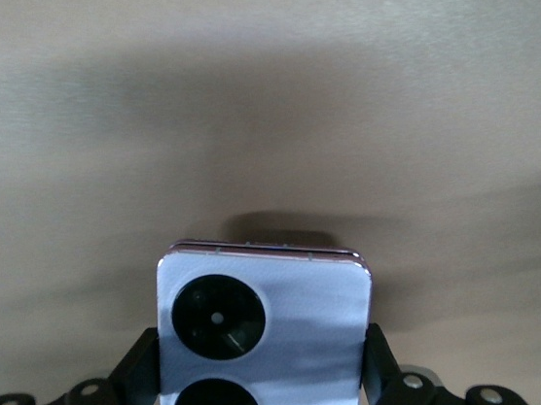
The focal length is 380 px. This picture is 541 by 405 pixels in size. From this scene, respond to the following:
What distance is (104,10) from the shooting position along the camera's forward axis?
13.4 cm

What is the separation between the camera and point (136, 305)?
176 mm

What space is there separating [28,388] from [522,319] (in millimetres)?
244

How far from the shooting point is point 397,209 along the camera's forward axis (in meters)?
0.152

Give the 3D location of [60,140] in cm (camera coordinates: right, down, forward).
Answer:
(-8.3, -2.5, 15.2)

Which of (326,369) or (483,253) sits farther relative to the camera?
(483,253)

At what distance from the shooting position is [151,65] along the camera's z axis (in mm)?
140

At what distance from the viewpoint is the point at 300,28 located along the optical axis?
0.132 metres

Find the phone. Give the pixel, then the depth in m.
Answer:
(266, 329), 0.133 m

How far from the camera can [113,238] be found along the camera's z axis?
0.540 feet

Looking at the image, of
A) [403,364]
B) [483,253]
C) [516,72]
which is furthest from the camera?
[403,364]

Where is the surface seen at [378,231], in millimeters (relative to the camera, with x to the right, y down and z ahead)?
(45, 12, 155)

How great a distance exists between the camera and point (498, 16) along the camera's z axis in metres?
0.125

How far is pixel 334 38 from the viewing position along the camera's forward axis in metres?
0.132

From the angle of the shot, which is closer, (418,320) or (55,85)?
(55,85)

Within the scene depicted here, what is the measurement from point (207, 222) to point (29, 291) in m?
0.092

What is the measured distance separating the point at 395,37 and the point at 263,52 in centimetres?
4.7
